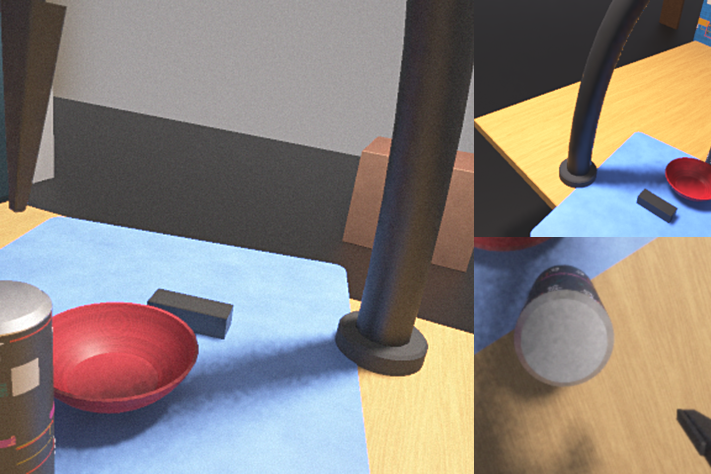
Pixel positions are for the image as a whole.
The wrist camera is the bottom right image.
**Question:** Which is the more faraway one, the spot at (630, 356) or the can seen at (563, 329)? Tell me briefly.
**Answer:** The spot at (630, 356), it's more distant.

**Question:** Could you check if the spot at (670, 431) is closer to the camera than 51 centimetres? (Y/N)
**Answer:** Y

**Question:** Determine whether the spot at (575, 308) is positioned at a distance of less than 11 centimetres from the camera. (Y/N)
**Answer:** N

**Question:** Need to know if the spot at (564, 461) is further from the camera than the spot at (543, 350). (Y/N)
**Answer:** Y

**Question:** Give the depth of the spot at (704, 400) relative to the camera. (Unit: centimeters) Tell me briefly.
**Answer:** Roughly 38.3 centimetres.

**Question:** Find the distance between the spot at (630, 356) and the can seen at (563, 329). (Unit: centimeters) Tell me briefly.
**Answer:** I get 15.9 centimetres.

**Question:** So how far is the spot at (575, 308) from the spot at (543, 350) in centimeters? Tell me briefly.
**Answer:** Around 2.8 centimetres, point to point.

